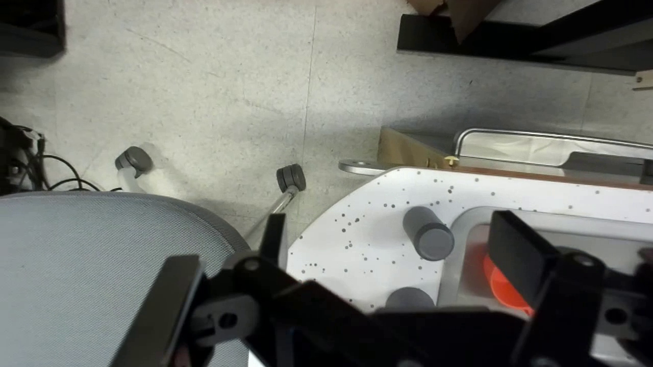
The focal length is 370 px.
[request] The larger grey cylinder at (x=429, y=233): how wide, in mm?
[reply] Close to 25 millimetres.
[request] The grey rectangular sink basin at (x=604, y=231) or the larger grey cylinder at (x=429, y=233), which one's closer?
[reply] Looks like the larger grey cylinder.
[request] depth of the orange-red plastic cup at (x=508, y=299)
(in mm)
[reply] That's 338 millimetres.
